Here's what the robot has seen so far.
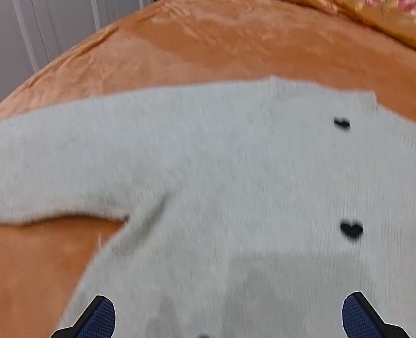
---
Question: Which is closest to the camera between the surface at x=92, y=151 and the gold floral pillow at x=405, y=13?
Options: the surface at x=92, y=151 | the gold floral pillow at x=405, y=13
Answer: the surface at x=92, y=151

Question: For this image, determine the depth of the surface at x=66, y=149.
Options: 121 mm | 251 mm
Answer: 251 mm

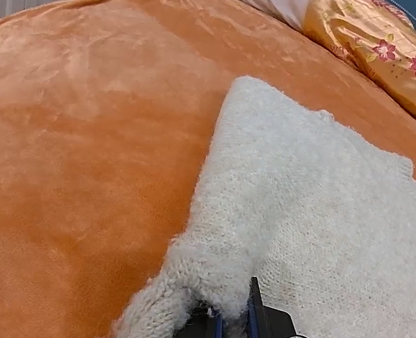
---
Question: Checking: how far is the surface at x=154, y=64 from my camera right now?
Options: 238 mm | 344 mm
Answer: 238 mm

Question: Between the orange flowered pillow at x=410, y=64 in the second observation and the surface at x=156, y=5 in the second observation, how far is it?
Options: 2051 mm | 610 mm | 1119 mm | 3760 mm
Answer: 610 mm

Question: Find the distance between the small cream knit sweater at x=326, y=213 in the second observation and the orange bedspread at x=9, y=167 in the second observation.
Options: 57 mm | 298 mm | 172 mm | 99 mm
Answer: 172 mm

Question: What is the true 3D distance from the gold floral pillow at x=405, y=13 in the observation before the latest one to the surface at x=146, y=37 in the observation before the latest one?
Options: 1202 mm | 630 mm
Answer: 630 mm

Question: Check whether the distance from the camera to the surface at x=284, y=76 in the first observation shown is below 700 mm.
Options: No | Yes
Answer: Yes

